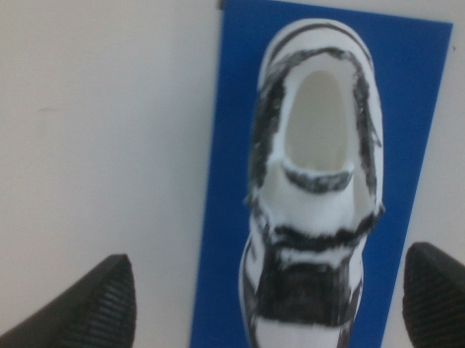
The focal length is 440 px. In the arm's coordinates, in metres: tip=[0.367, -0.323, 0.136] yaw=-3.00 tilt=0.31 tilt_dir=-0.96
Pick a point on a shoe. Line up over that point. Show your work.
Shoe: pixel (312, 171)
Where the gripper would land: (286, 247)
Offset right in the image ≈ 0.009 m
Offset up in the image ≈ 0.026 m
Image right, in the arm's axes = (cos(yaw), sin(yaw)) = (cos(-3.00), sin(-3.00)) = (-0.990, -0.141)
Image up, in the arm's axes = (-sin(yaw), cos(yaw)) = (0.141, -0.990)
Move = offset right · image right + offset up · image up = 0.009 · (-0.990, -0.141) + 0.026 · (0.141, -0.990) = (-0.005, -0.027) m
New position = tip + move = (0.367, -0.323) + (-0.005, -0.027) = (0.362, -0.350) m
Length of the move = √((-0.005)² + (-0.027)²) = 0.027 m
Lined up before the move (within 0.02 m)? 0.027 ≥ 0.02, so no
